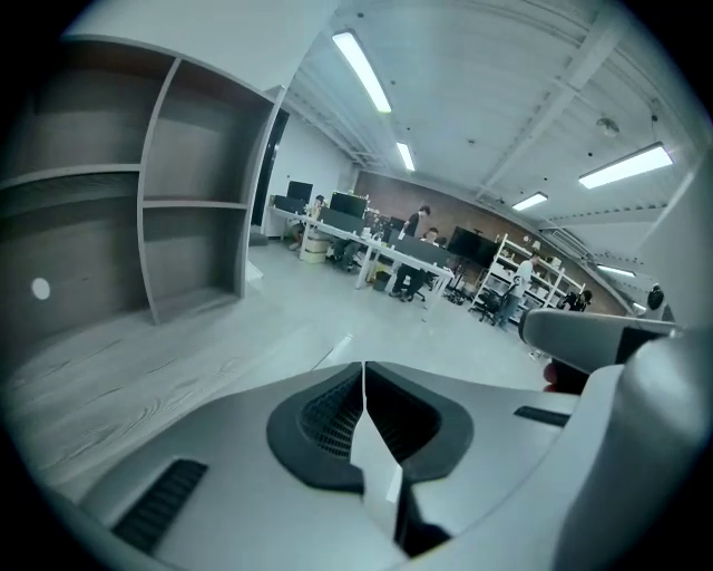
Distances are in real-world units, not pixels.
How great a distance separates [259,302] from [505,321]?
4.723 metres

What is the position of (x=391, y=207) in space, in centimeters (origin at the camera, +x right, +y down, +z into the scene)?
(95.3, -213.5, 454.1)

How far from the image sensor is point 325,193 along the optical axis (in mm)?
3957

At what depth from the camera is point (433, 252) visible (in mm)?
2044

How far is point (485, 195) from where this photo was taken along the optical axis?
11.083 feet

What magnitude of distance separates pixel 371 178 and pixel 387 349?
4.743 m

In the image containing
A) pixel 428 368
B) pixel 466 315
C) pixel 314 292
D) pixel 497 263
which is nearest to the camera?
pixel 428 368

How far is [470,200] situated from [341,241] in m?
3.621

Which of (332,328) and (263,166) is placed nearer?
(332,328)

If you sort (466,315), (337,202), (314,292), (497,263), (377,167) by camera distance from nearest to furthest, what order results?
(314,292) < (337,202) < (466,315) < (497,263) < (377,167)

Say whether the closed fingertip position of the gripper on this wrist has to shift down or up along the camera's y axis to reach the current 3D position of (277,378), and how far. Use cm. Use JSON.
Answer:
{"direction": "down", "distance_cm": 13.8}

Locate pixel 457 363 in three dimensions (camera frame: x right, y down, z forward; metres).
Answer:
(1.134, 0.925, 1.661)

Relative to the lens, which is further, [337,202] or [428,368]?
[337,202]

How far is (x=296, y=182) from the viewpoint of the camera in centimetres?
262.7

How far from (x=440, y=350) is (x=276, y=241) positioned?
3.591 meters

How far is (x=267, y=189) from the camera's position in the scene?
8.772ft

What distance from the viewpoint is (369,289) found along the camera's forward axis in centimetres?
271.9

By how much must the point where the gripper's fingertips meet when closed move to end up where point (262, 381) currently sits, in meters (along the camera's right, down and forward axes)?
(-0.192, 0.138, 0.160)

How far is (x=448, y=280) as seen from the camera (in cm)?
206.6

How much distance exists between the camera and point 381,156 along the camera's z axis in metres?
3.586

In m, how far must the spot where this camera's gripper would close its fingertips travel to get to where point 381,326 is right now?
1.858

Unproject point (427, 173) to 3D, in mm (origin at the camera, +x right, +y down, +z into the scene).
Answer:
(1841, -2917, 3857)

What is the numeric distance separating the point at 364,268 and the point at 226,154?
7.171 feet

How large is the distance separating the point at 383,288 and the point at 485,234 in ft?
11.029

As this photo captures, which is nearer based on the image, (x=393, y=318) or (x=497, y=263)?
(x=393, y=318)

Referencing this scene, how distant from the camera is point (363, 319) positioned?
74.74 inches

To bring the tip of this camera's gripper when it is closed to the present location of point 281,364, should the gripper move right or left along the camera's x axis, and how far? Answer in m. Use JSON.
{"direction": "left", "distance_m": 0.174}
